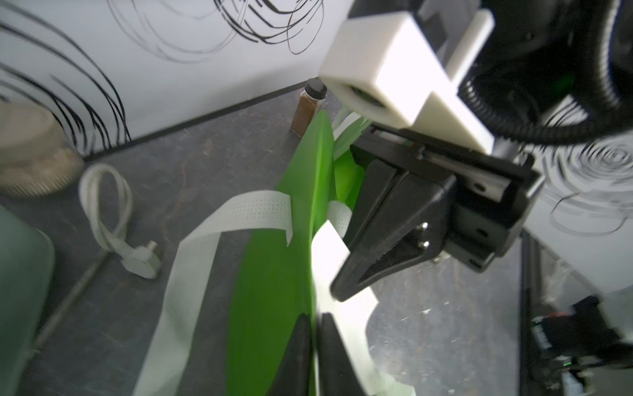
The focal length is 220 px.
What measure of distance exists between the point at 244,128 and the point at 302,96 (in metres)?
0.132

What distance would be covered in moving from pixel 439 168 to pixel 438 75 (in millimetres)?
54

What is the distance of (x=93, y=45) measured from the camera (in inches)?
10.66

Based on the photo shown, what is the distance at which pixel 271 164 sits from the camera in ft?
1.390

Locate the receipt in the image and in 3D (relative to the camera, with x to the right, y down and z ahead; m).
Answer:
(329,253), at (0.008, 0.027, 0.119)

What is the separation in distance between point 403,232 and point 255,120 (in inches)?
16.90

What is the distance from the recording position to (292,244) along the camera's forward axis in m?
0.131

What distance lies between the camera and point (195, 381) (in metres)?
0.236

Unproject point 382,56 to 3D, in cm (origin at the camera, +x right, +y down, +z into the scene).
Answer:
(2.0, -3.9, 6.3)

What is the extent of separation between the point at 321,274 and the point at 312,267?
0.010 m

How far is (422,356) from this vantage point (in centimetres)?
34.2

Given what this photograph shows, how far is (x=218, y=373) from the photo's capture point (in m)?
0.246

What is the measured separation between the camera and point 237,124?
0.445 m

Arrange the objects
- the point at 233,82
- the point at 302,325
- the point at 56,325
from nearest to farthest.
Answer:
the point at 302,325 < the point at 56,325 < the point at 233,82

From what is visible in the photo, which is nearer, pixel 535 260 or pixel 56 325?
pixel 56 325

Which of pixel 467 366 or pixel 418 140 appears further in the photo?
pixel 467 366

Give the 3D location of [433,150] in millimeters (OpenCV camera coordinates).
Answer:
(67, -26, 124)

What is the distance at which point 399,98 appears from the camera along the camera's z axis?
71 millimetres

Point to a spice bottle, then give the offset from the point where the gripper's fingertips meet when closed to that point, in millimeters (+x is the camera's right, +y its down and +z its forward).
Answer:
(308, 110), offset (-11, -219, 349)

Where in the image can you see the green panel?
(274, 291)
